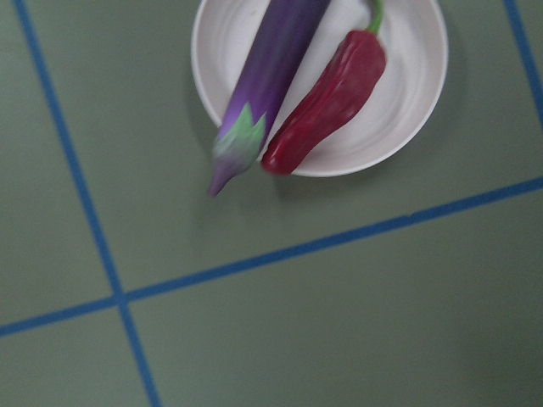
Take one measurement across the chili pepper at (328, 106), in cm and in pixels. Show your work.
Actual size ≈ 12.8 cm
Edge pixels: (281, 173), (377, 38)
Size in the image = √((377 - 281)² + (173 - 38)²) = 166 px
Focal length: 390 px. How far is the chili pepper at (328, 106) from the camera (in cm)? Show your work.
Depth = focal length × actual size / size in the image = 390 × 12.8 / 166 = 30.1 cm
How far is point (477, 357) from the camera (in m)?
0.347
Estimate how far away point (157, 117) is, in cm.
34.6
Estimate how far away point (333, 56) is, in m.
0.312
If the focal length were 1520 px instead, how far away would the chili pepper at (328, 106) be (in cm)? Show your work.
Depth = focal length × actual size / size in the image = 1520 × 12.8 / 166 = 117.2 cm
